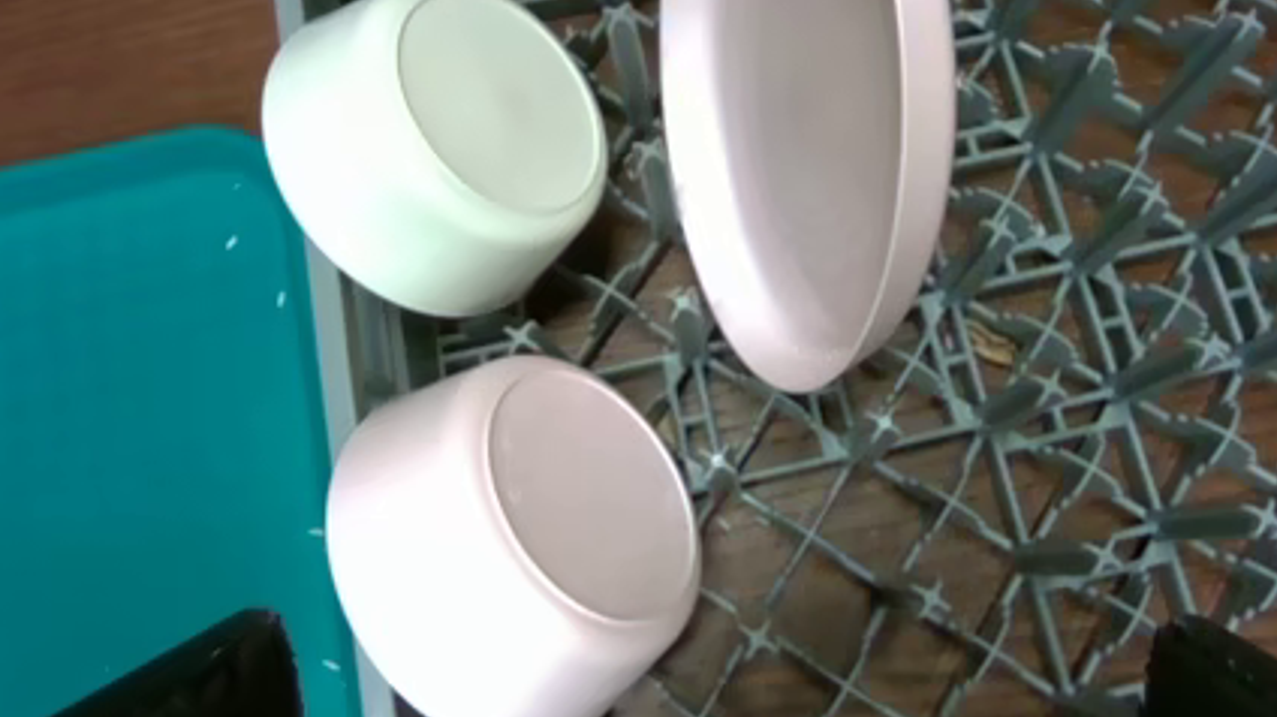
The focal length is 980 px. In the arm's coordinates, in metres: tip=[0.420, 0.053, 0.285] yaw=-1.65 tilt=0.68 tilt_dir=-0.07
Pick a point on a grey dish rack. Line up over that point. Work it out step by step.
Grey dish rack: at (1263, 396)
Where the gripper would land: (727, 581)
Offset right in the image ≈ 0.208 m
Offset up in the image ≈ 0.070 m
Image right, in the arm's axes = (cos(yaw), sin(yaw)) = (cos(-1.65), sin(-1.65)) = (-0.079, -0.997)
Image up, in the arm's axes = (-sin(yaw), cos(yaw)) = (0.997, -0.079)
Move = offset right × image right + offset up × image up = 0.208 × (-0.079, -0.997) + 0.070 × (0.997, -0.079) = (0.053, -0.213) m
New position = tip + move = (0.420, 0.053) + (0.053, -0.213) = (0.473, -0.160) m
Distance to move = √(0.053² + (-0.213)²) = 0.219 m
Lined up already (within 0.02 m)? 0.219 ≥ 0.02, so no
